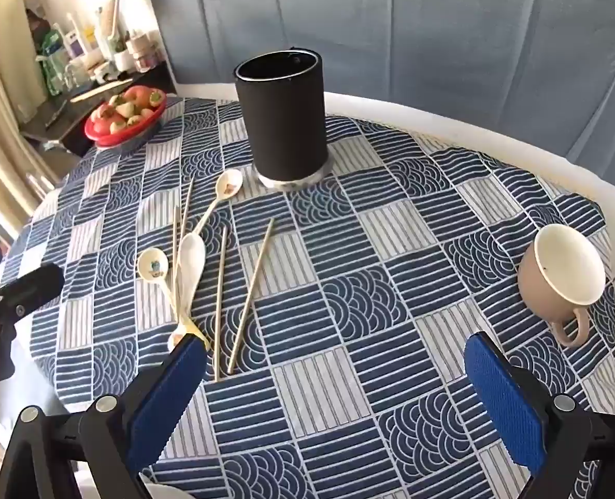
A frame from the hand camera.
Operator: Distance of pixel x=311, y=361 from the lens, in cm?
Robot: It's about 29.3 cm away.
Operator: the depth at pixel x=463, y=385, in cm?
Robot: Roughly 25.8 cm.
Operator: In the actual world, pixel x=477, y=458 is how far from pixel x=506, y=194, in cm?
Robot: Roughly 34.1 cm.
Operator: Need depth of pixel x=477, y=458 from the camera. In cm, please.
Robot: Maybe 21.4 cm.
